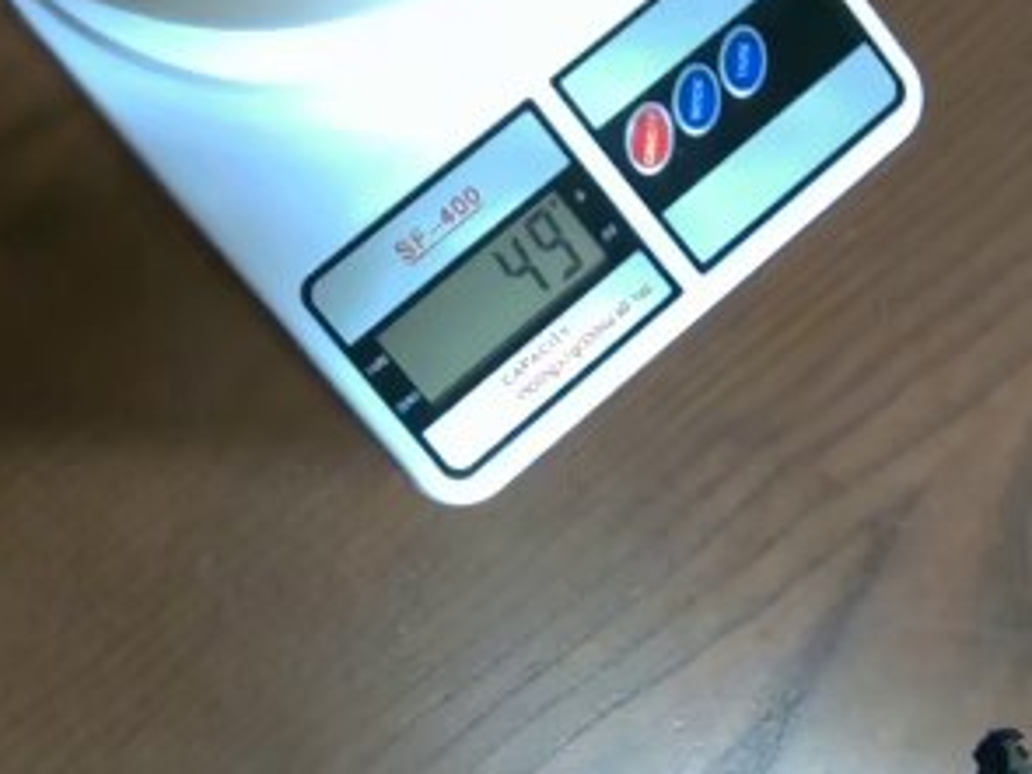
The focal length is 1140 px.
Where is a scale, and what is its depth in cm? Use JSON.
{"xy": [495, 166], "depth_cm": 25.1}
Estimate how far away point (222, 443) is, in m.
0.262
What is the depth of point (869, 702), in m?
0.267
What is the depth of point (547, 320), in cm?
25.3
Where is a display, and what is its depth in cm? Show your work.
Pixel: (519, 278)
Edge pixels: (403, 368), (582, 228)
Apparent size = √((582 − 403)² + (368 − 228)²) = 227 px
True size ≈ 5.1 cm
Depth = focal length × true size ÷ apparent size = 1140 × 5.1 ÷ 227 = 25.6 cm
